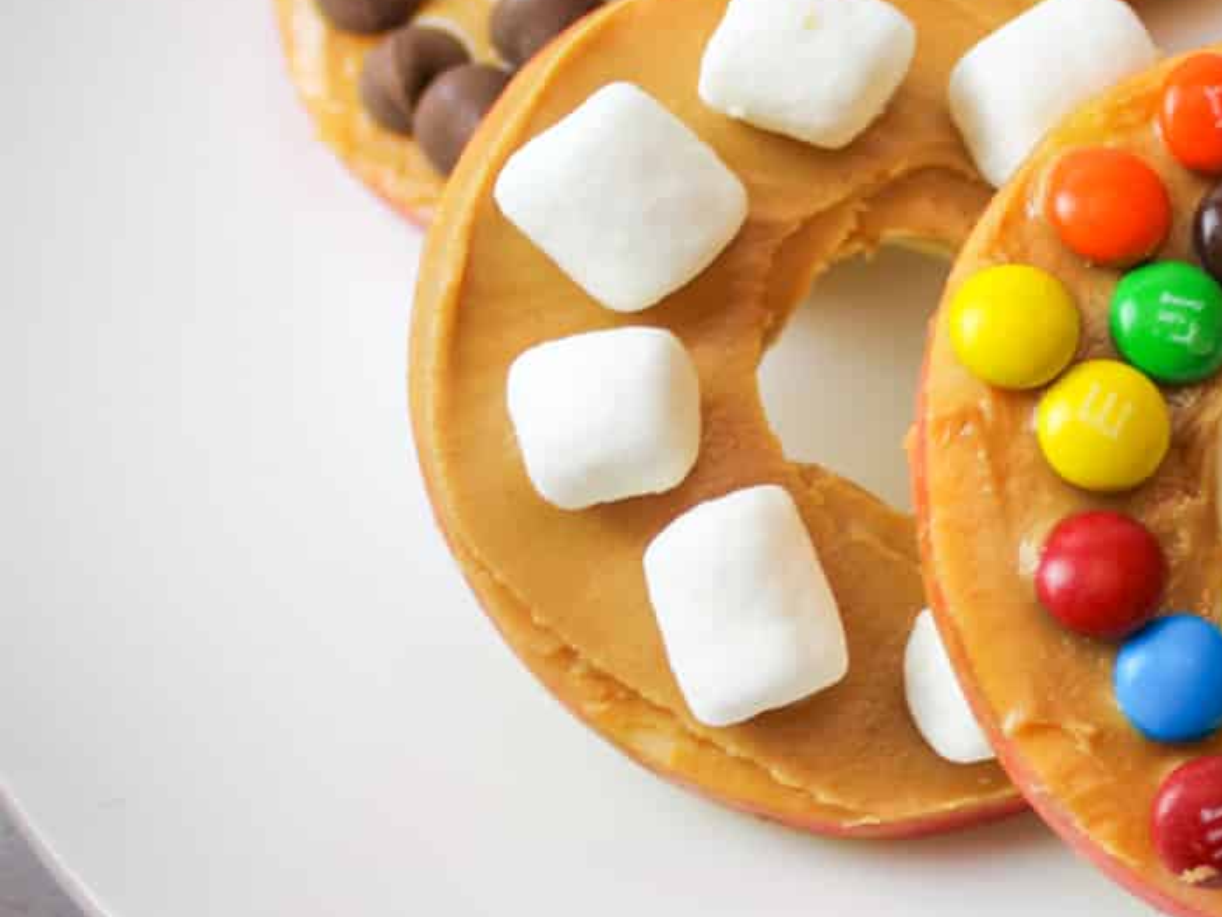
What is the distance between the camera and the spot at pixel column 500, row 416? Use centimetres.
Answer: 40.1 cm or so.
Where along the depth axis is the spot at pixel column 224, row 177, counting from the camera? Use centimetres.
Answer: 44.6 cm or so.
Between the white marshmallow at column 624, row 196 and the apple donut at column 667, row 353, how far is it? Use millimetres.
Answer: About 15 mm, straight-line.
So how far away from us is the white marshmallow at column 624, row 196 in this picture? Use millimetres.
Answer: It's 400 mm away.
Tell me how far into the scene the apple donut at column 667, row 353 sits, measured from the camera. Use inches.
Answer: Close to 15.7 in.
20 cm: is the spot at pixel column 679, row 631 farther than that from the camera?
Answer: Yes.
